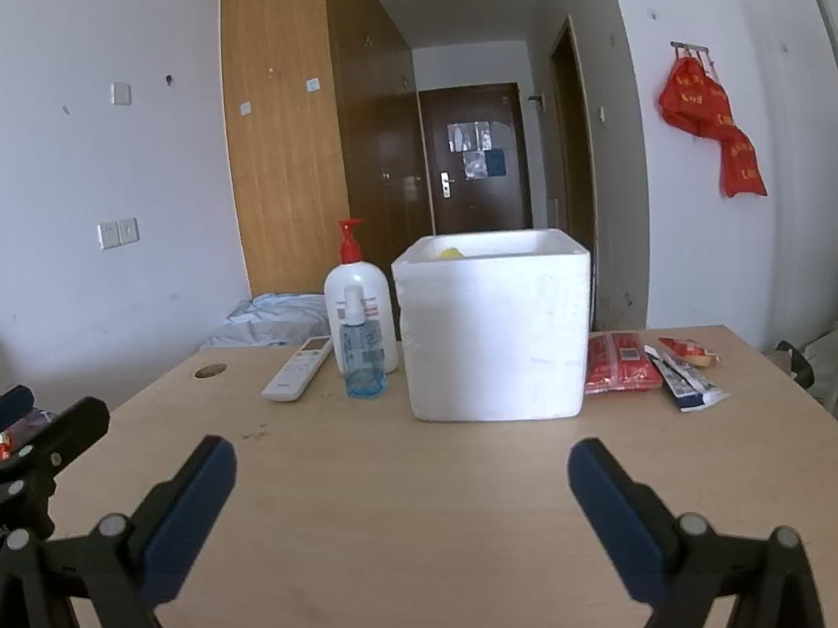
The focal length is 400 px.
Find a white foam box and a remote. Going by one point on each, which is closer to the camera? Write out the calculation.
White foam box: at (495, 328), depth ≈ 34.4 cm
Remote: at (299, 376), depth ≈ 49.5 cm
Comparison: 34.4 < 49.5
Closer to the camera: white foam box
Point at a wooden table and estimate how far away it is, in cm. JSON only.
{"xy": [400, 506], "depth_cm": 28.6}
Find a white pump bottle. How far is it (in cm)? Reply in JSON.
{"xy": [375, 287], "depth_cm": 47.2}
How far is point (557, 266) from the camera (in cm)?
31.2
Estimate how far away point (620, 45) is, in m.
1.191
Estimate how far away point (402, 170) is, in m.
2.768
